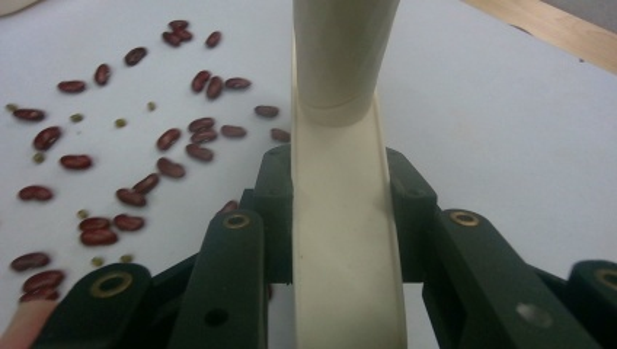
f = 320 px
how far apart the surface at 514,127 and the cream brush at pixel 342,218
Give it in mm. 190
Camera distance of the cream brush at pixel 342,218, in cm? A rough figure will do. 8
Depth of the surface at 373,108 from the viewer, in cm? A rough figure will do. 10
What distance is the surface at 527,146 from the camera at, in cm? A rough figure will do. 21
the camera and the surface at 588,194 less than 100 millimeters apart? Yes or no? no
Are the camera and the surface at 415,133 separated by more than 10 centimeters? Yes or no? yes
